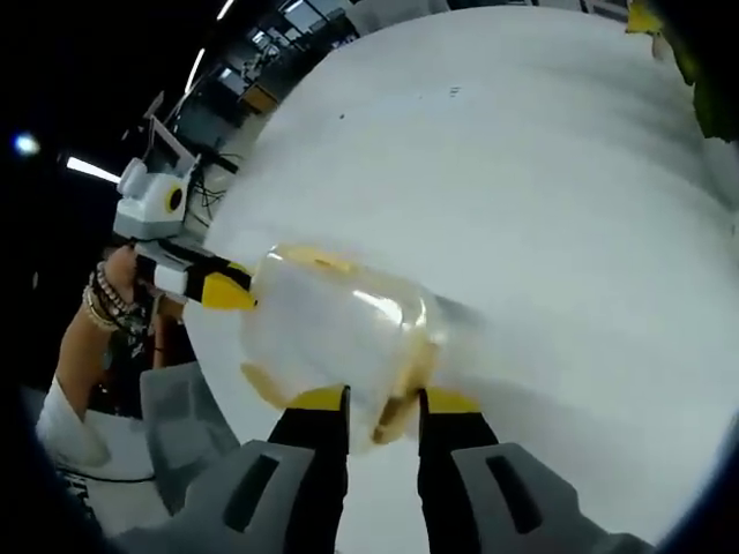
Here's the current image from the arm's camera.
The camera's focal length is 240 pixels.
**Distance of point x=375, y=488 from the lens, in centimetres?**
16.6 cm or so.

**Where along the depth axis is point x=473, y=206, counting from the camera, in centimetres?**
Maybe 19.5 cm.

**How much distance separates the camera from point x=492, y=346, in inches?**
It's 6.3 in away.

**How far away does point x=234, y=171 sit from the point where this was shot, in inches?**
About 31.2 in.

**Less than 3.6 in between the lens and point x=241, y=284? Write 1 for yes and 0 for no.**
0

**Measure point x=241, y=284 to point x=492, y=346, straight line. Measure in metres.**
Just about 0.233 m.

